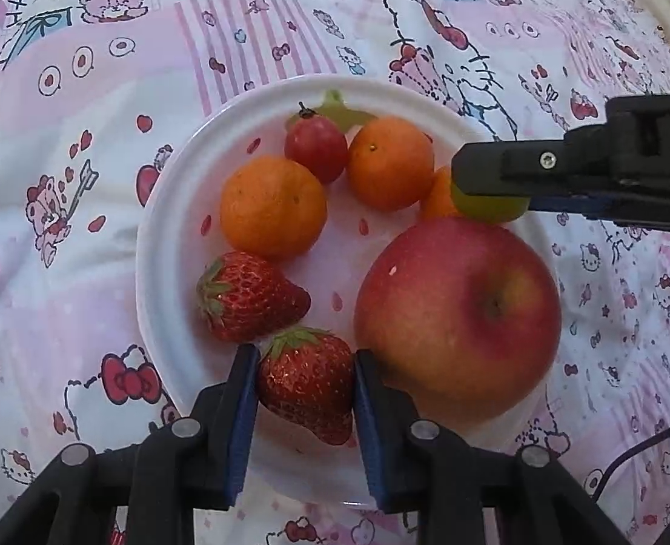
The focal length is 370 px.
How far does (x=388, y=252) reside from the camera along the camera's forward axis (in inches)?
5.38

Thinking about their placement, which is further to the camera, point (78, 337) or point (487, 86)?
point (487, 86)

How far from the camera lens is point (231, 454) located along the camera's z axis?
0.236 feet

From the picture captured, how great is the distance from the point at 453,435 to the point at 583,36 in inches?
16.60

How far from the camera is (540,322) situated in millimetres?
112

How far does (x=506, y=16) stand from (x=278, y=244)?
295mm

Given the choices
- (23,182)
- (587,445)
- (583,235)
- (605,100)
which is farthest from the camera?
(605,100)

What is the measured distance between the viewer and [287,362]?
107 millimetres

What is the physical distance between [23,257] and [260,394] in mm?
129

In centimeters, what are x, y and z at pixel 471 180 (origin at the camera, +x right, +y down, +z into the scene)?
(4.9, -3.2, 12.4)

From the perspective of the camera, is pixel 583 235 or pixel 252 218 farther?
pixel 583 235

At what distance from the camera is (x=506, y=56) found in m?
0.231

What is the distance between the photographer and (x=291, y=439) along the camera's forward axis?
134 mm

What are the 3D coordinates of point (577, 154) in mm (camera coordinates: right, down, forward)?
(69, -32, 85)

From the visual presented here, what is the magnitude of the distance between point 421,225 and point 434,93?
0.111 metres

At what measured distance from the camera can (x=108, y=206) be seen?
138 millimetres

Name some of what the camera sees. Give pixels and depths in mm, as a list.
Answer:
- strawberry (244, 294): 125 mm
- white plate (174, 250): 136 mm
- small red fruit (316, 146): 157 mm
- big red apple (458, 309): 108 mm

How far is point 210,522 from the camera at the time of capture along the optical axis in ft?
0.403
